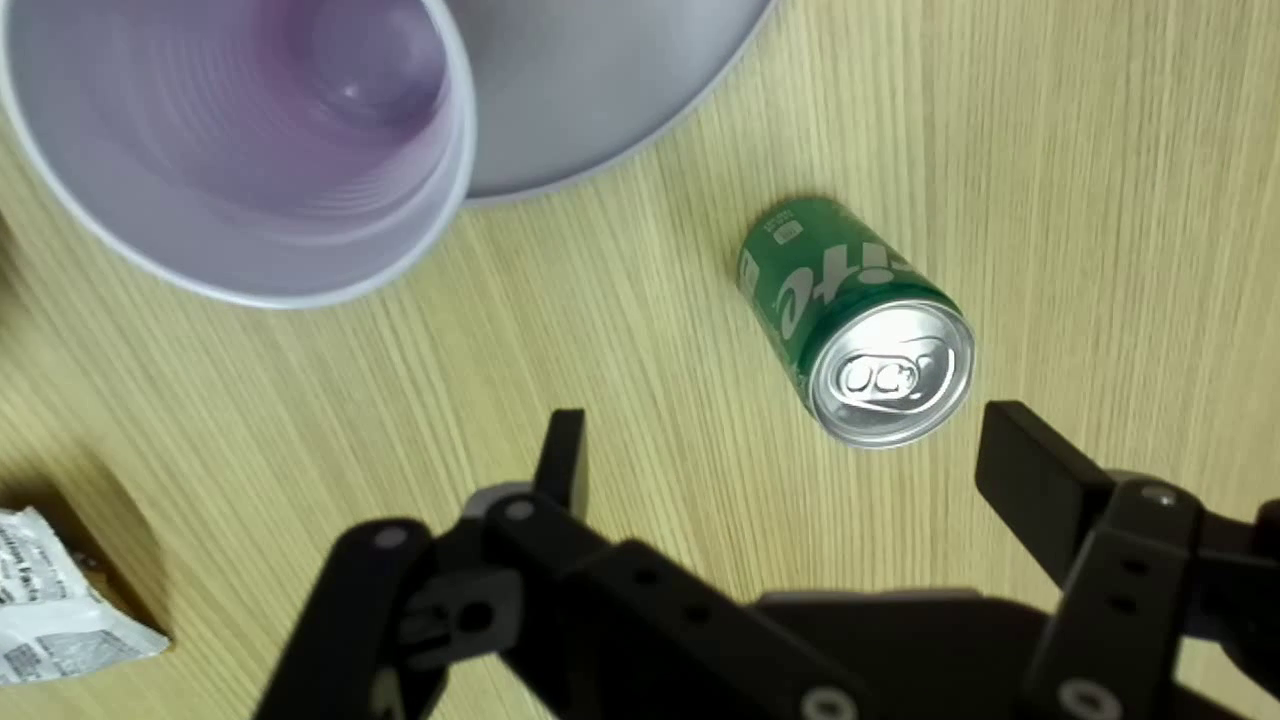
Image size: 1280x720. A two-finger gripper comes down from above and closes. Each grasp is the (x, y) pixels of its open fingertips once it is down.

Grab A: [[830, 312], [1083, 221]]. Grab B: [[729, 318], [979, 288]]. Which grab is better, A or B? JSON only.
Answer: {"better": "B", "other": "finger_hits_object"}

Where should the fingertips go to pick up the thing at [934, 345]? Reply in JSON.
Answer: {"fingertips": [[768, 401], [950, 257]]}

